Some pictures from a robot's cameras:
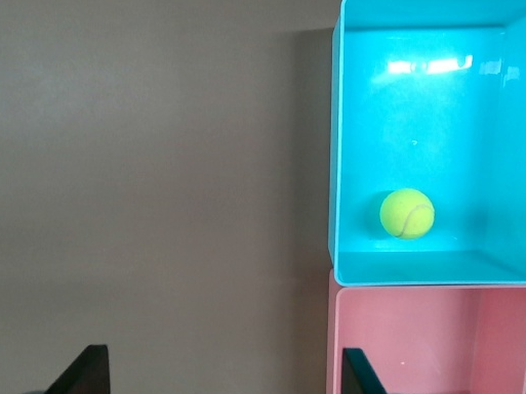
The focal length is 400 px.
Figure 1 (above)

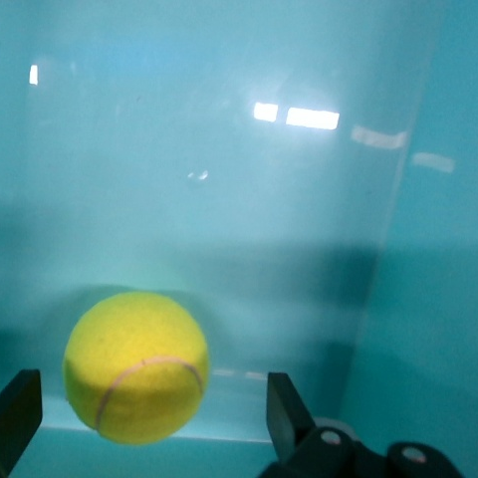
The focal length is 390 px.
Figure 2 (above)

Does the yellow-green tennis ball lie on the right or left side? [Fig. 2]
left

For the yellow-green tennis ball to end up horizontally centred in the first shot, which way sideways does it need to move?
left

